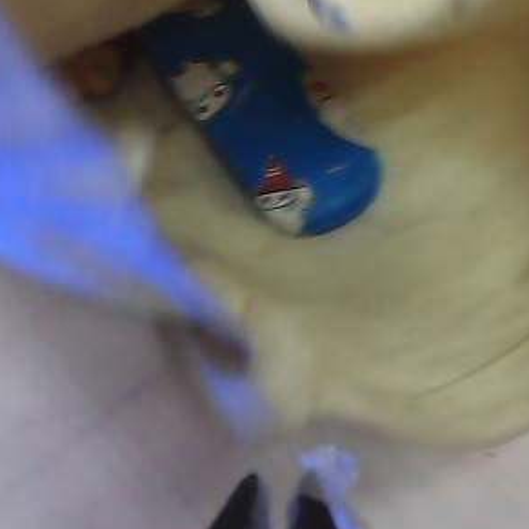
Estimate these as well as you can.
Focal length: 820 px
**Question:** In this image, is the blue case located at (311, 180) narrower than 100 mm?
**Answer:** yes

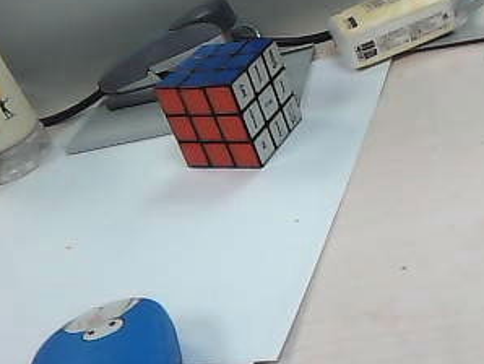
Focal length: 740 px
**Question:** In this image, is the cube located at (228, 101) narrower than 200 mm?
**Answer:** yes

